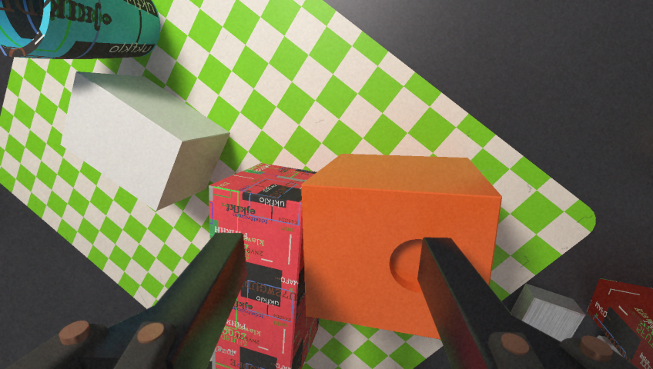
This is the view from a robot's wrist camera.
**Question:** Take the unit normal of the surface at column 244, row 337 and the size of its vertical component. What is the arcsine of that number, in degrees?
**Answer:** 90

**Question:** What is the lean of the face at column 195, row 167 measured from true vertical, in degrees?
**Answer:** 0

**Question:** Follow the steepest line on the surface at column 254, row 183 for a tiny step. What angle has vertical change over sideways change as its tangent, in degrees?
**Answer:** 90

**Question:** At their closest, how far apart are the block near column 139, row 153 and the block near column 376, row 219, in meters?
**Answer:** 0.079

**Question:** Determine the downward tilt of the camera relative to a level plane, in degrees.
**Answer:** 68

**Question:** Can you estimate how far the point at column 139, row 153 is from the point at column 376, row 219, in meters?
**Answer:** 0.142

